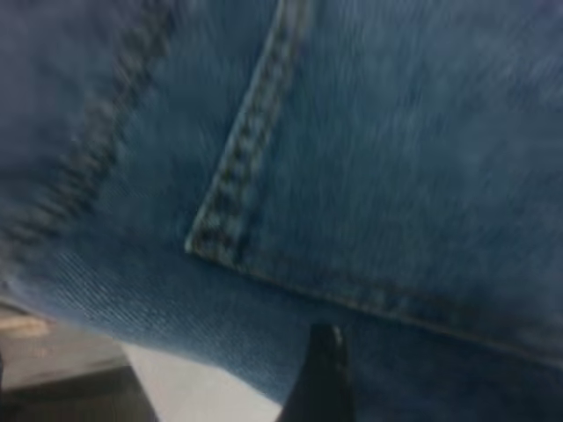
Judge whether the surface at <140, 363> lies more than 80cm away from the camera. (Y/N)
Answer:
N.
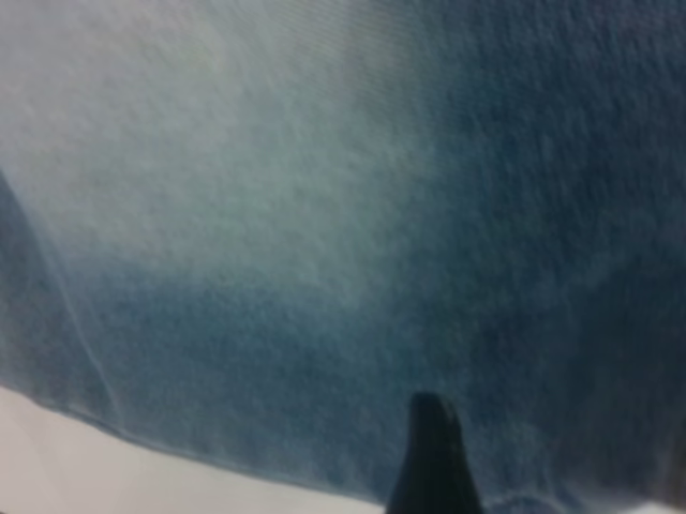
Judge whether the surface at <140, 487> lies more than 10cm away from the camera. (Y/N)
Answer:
Y.
